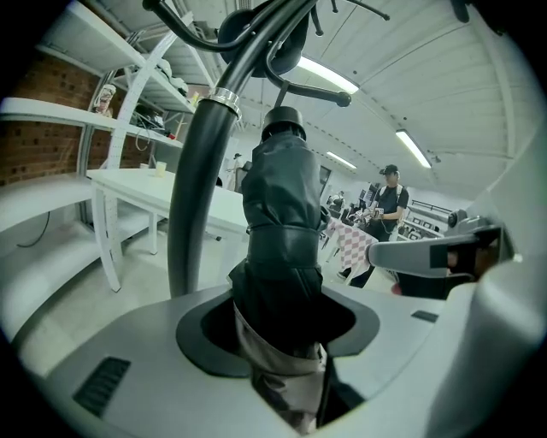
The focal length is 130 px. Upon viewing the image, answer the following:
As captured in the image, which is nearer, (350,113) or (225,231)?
(225,231)

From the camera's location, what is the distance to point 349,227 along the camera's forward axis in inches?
48.57

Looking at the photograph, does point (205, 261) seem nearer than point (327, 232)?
Yes

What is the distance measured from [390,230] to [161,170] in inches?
87.01

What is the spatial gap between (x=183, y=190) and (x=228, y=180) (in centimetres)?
436.6

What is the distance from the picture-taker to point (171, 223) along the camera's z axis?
5.08 inches

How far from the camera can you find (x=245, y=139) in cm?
443.3

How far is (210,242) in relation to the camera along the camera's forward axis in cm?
147.8

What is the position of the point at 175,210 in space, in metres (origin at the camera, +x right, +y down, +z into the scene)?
(-0.112, -0.007, 0.124)

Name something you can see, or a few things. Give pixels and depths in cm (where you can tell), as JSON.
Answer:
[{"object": "umbrella", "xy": [281, 223], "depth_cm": 7.7}, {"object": "person", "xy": [389, 214]}]

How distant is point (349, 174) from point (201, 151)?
5564mm

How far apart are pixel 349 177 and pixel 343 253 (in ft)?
14.32

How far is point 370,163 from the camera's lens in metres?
3.57

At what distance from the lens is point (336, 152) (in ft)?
13.12

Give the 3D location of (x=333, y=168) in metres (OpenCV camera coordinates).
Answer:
(2.209, -1.859, 4.446)

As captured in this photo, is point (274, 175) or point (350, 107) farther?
point (350, 107)

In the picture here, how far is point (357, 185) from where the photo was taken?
4.65 m

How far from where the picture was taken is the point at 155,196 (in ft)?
1.11
